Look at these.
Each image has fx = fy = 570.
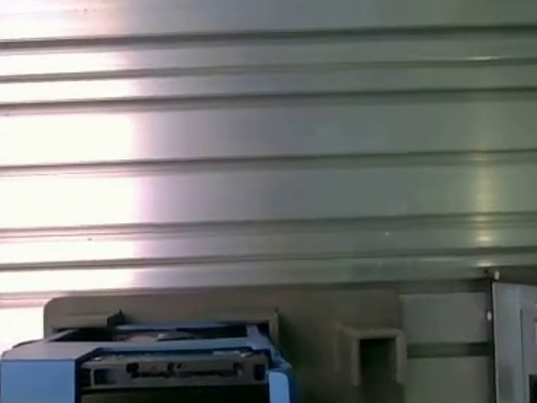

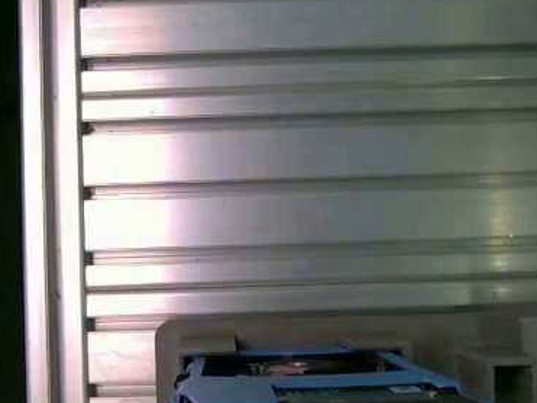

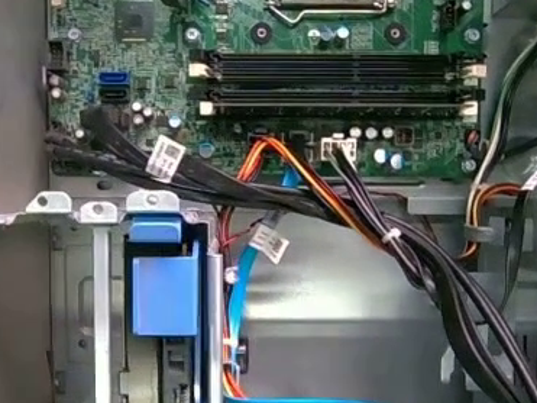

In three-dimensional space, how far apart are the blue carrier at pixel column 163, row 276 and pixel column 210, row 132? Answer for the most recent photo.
Straight-line distance, the blue carrier at pixel column 163, row 276 to pixel column 210, row 132: 15.3 cm.
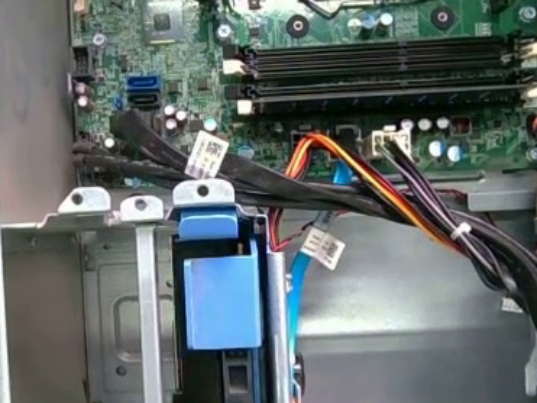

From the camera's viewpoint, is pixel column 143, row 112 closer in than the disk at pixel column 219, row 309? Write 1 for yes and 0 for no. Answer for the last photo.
0
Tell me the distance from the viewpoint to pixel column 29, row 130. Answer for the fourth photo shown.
The scene depth at pixel column 29, row 130 is 24.0 cm.
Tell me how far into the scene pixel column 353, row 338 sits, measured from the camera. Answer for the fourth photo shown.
From the lens, pixel column 353, row 338 is about 31.7 cm away.
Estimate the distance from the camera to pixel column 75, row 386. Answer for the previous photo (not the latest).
The camera's distance to pixel column 75, row 386 comes out to 33.3 cm.
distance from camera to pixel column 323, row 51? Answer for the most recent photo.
The image puts pixel column 323, row 51 at a depth of 30.2 cm.
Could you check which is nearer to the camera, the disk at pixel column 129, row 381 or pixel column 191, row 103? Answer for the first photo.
Comparing the disk at pixel column 129, row 381 with pixel column 191, row 103, the nearer to the camera is the disk at pixel column 129, row 381.
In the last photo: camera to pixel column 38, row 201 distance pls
In camera coordinates, pixel column 38, row 201 has a depth of 24.3 cm.
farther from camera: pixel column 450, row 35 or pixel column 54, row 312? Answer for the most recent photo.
From the camera's viewpoint, the farther of pixel column 450, row 35 and pixel column 54, row 312 is pixel column 450, row 35.
